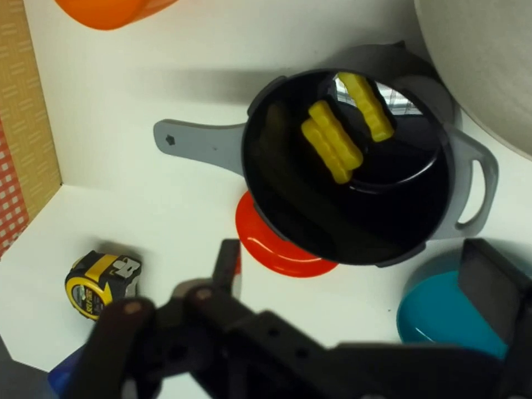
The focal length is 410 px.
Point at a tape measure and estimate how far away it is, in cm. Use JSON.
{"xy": [102, 279], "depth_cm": 39.9}
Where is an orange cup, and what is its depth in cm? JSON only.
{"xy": [99, 17], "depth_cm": 22.7}
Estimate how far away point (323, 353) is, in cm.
8.6
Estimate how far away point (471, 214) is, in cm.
28.0
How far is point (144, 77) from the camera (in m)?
0.326
